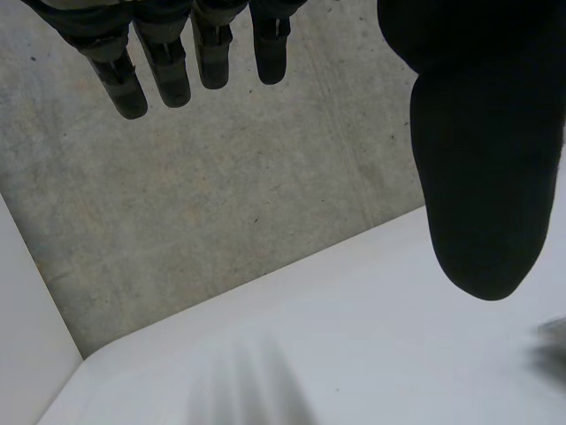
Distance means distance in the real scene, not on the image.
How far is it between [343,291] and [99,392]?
0.325 metres

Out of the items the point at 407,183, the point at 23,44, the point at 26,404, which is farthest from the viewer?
the point at 407,183

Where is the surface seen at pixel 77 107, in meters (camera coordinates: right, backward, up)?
(-0.336, -0.560, 0.176)

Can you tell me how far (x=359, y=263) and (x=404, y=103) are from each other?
13.83 inches

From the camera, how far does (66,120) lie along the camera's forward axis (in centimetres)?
55.8

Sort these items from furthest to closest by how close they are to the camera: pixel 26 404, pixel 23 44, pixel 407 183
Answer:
pixel 407 183 → pixel 23 44 → pixel 26 404

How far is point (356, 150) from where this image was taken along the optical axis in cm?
66.6

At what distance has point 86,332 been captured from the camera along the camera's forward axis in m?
0.587

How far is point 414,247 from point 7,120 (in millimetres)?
659

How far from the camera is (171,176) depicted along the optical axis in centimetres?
59.7

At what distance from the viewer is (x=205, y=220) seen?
0.615 meters

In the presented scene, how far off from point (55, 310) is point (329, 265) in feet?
1.470

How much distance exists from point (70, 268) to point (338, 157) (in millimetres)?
508

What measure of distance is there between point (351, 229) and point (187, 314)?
1.108 ft

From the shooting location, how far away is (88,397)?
1.362ft

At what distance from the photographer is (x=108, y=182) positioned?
57.7cm

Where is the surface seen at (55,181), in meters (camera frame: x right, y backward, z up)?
(-0.372, -0.561, 0.056)

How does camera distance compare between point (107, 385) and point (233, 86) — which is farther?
point (233, 86)

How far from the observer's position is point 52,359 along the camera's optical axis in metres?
0.492

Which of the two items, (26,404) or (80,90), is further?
(80,90)

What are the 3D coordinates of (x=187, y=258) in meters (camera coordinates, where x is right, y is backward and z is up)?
(-0.170, -0.613, -0.077)

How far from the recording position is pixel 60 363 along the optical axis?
0.505 meters

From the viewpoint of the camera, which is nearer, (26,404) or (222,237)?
(26,404)
